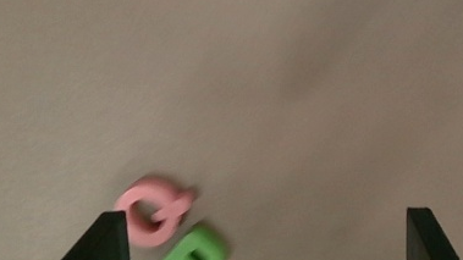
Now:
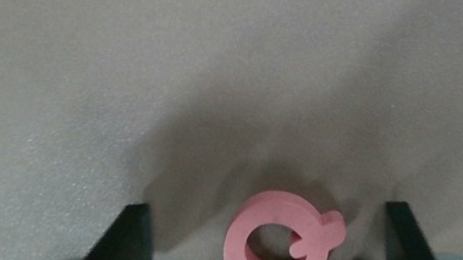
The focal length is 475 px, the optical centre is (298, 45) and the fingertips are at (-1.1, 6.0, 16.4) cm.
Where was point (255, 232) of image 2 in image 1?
[135, 204]
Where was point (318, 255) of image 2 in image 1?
[172, 218]
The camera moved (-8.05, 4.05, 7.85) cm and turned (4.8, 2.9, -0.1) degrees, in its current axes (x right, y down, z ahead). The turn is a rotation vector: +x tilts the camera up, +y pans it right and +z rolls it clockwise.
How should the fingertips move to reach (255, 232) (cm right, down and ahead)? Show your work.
Same point in image 1: (135, 204)
Lens distortion: small
Without the rotation = (135, 204) rotated by (-4.8, -2.9, 0.1) degrees = (101, 253)
Shift in x = 101 - 255 = -154 px
Pixels from centre = 101 - 298 = -197 px
Depth = (focal length * move right - pixels from centre * move ahead) / shift = (475 * (-8.05) - (-197) * 7.85) / (-154) = (-3823.75 - (-1546.45)) / (-154) = -2277.3 / (-154) = 14.8 cm
Right of the camera = (x - centre x) * depth / focal length = (255 - 298) * 14.8 / 475 = -1.3 cm
Down from the camera = (y - centre y) * depth / focal length = (232 - 45) * 14.8 / 475 = 5.8 cm
From the fingertips = (right, down, depth) - fingertips = (-1.3, 5.8, 14.8) - (-1.1, 6.0, 16.4) = (-0.2, -0.2, -1.6) cm
Is that point where the fingertips would close? yes
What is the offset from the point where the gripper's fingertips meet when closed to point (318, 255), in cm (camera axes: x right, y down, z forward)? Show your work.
Same point in image 1: (172, 218)
Lens distortion: small
Without the rotation = (172, 218) rotated by (-4.8, -2.9, 0.1) degrees = (141, 267)
Shift in x = 141 - 318 = -177 px
Pixels from centre = 141 - 298 = -157 px
Depth = (focal length * move right - pixels from centre * move ahead) / shift = (475 * (-8.05) - (-157) * 7.85) / (-177) = (-3823.75 - (-1232.45)) / (-177) = -2591.3 / (-177) = 14.6 cm
Right of the camera = (x - centre x) * depth / focal length = (318 - 298) * 14.6 / 475 = 0.6 cm
Down from the camera = (y - centre y) * depth / focal length = (255 - 45) * 14.6 / 475 = 6.5 cm
From the fingertips = (right, down, depth) - fingertips = (0.6, 6.5, 14.6) - (-1.1, 6.0, 16.4) = (1.7, 0.5, -1.8) cm
Is that point where the fingertips would close? yes
